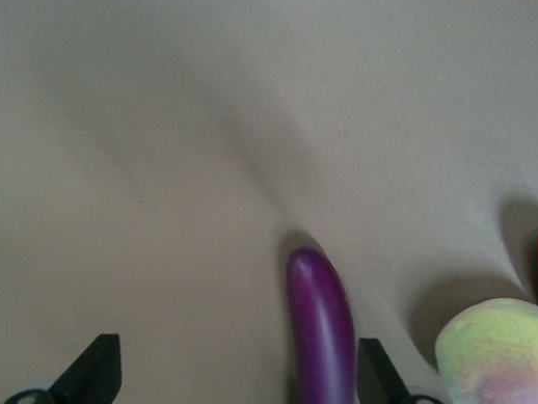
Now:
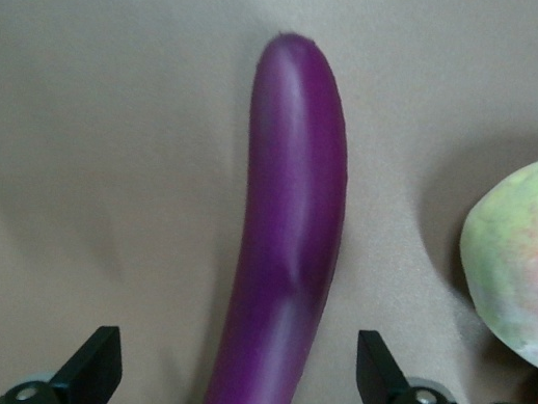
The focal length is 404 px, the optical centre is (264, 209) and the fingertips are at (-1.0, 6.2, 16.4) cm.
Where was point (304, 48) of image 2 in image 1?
[312, 255]
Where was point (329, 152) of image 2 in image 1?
[340, 323]
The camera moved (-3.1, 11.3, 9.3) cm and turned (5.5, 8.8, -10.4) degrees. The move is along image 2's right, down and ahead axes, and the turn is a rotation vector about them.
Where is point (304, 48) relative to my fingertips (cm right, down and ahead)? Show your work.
Match in image 1: (312, 255)
Lens distortion: small
Without the rotation = (312, 255) rotated by (-5.5, -8.8, 10.4) degrees = (238, 297)
Disparity in y = 297 - 48 = 249 px
Pixels from centre = 297 - 209 = 88 px
Depth = (focal length * move down - pixels from centre * move ahead) / disparity = (404 * 11.3 - 88 * 9.3) / 249 = (4565.2 - 818.4) / 249 = 3746.8 / 249 = 15.0 cm
Right of the camera = (x - centre x) * depth / focal length = (304 - 264) * 15.0 / 404 = 1.5 cm
Down from the camera = (y - centre y) * depth / focal length = (48 - 209) * 15.0 / 404 = -6.0 cm
Offset = (right, down, depth) - fingertips = (1.5, -6.0, 15.0) - (-1.0, 6.2, 16.4) = (2.5, -12.2, -1.4) cm
Between the fingers? no
